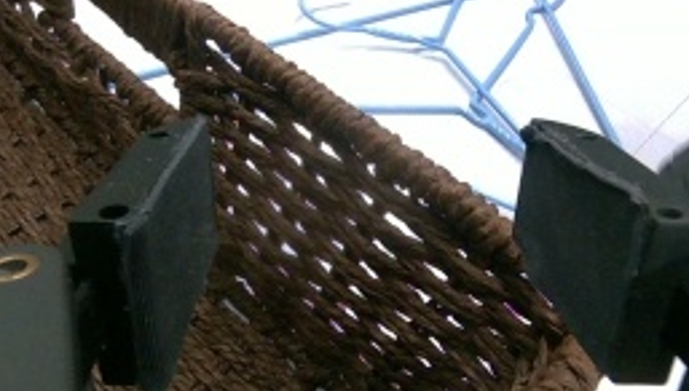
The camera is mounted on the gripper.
Estimate, in the real 3D scene, the distance from point [146, 210] to the basket at [323, 162]. [cm] Roughly is fine. Number only.
9

From the viewpoint of this shot, is the basket at [323, 162] under 30 centimeters away?
yep

Along the viewing direction, how far away is point [617, 328], in cm? Roughly is fine. Number only.
8

Estimate the distance from the camera to point [395, 285]. [cm] Roughly is fine. Number only.
17

distance camera point [213, 370]
[cm] Roughly is fine. Number only.
21

depth of point [650, 25]
[cm] Roughly is fine. Number only.
49

Looking at this photo, what's the depth of point [537, 223], in cm? Roughly is fine. Number only.
11

